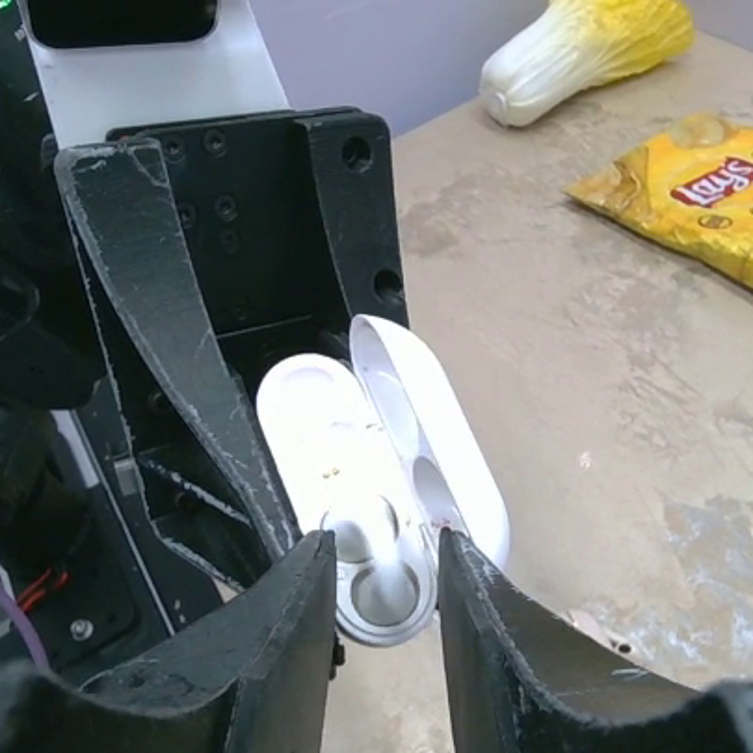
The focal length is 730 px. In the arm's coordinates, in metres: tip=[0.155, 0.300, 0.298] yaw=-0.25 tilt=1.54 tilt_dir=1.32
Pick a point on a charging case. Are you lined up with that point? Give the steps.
Charging case: pixel (370, 441)
Going straight down, the gripper lands at: (381, 545)
Offset right in the picture ≈ -0.002 m
Offset up in the picture ≈ 0.023 m
Picture right, in the arm's axes = (cos(yaw), sin(yaw)) = (cos(-0.25), sin(-0.25)) = (0.969, -0.247)
Picture up, in the arm's axes = (-sin(yaw), cos(yaw)) = (0.247, 0.969)
Move = offset right * picture right + offset up * picture up = -0.002 * (0.969, -0.247) + 0.023 * (0.247, 0.969) = (0.004, 0.023) m
Goal = tip + move = (0.155, 0.300) + (0.004, 0.023) = (0.159, 0.323) m
Distance to move = sqrt(0.004^2 + 0.023^2) = 0.023 m
Lined up (within 0.02 m)? 0.023 >= 0.02, so no
